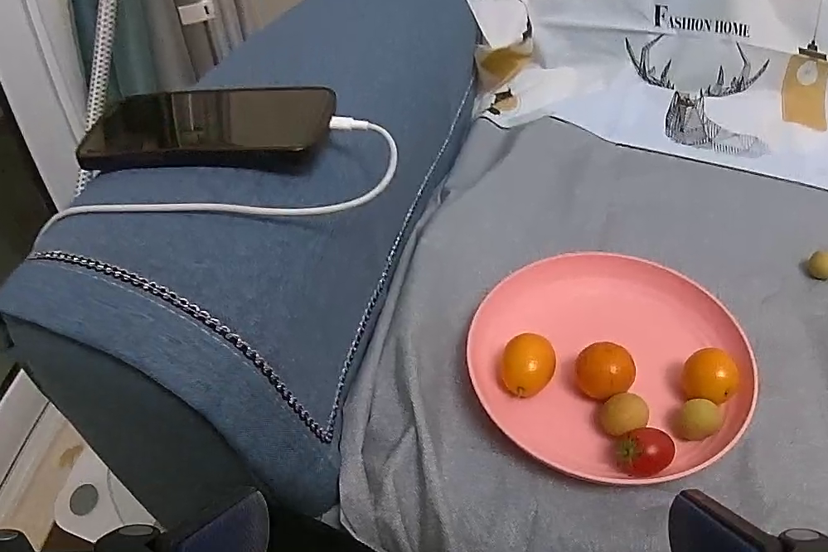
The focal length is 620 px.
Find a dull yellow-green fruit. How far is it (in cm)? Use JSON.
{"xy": [822, 264], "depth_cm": 48.5}
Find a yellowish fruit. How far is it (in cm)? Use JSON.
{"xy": [624, 414], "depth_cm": 37.5}
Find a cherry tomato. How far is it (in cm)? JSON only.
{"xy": [643, 451], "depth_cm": 35.4}
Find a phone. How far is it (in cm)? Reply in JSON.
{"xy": [256, 125], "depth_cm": 33.4}
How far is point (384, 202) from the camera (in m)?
0.422
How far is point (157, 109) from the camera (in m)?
0.346
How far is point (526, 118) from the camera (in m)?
0.648
